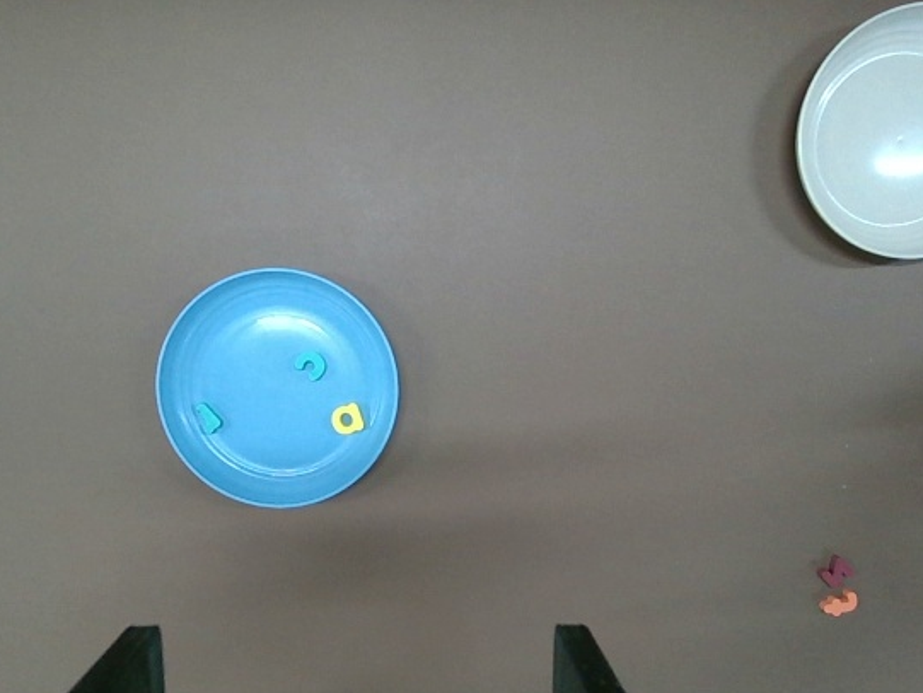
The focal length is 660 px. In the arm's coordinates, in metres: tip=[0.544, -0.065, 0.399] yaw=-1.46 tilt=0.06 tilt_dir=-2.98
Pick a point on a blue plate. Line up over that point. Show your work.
Blue plate: at (278, 367)
Where the gripper would land: (389, 393)
Error right in the image ≈ -0.092 m
Error up in the image ≈ 0.021 m
Image right, in the arm's axes = (cos(yaw), sin(yaw)) = (cos(-1.46), sin(-1.46)) = (0.111, -0.994)
Image up, in the arm's axes = (-sin(yaw), cos(yaw)) = (0.994, 0.111)
Move = error right × image right + error up × image up = -0.092 × (0.111, -0.994) + 0.021 × (0.994, 0.111) = (0.011, 0.094) m
New position = tip + move = (0.544, -0.065) + (0.011, 0.094) = (0.555, 0.029) m
Distance to move = √(0.011² + 0.094²) = 0.095 m
Lined up already (within 0.02 m)? 0.095 ≥ 0.02, so no
